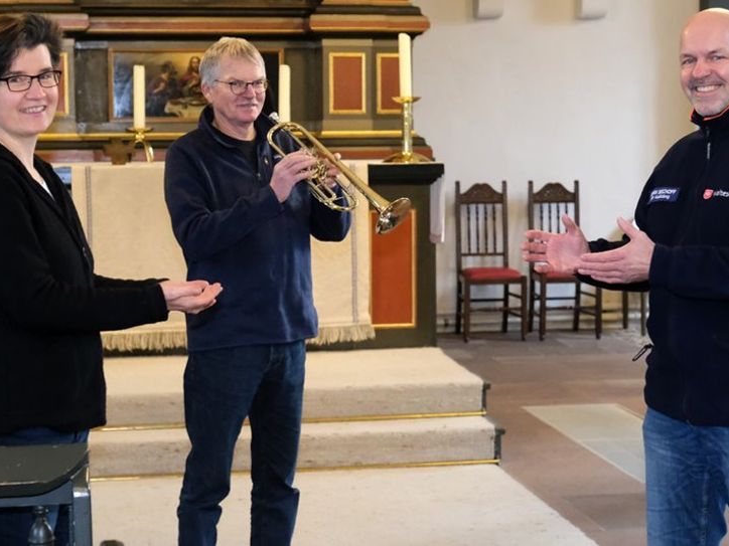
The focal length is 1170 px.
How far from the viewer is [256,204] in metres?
3.01

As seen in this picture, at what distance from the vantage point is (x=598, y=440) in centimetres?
558

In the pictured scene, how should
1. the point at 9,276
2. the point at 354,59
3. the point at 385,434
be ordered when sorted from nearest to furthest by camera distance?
the point at 9,276 → the point at 385,434 → the point at 354,59

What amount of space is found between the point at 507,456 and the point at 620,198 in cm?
461

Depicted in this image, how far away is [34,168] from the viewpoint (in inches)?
96.0

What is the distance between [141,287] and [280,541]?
111 cm

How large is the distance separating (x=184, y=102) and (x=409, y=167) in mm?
2129

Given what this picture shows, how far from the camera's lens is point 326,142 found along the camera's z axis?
22.9 feet

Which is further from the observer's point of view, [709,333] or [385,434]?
[385,434]

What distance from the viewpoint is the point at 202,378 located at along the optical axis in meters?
3.15

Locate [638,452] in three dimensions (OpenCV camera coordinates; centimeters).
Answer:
(124, 82, 533)

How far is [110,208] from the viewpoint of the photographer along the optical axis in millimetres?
5644

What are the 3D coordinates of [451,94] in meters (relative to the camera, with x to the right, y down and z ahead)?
(0.68, -1.40, 9.15)

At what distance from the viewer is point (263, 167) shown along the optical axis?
3.22 m

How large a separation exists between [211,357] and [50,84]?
1.04 m

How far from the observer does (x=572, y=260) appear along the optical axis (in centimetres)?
268

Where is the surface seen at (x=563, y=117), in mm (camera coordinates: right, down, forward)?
(1581, -1241, 9353)

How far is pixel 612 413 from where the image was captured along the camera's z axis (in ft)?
20.3

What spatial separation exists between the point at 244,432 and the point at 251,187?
207 centimetres

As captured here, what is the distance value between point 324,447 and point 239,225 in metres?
2.17

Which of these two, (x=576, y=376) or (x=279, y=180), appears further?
(x=576, y=376)

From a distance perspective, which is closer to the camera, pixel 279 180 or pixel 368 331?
pixel 279 180

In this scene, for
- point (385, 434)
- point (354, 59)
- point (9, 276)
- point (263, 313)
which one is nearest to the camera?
point (9, 276)
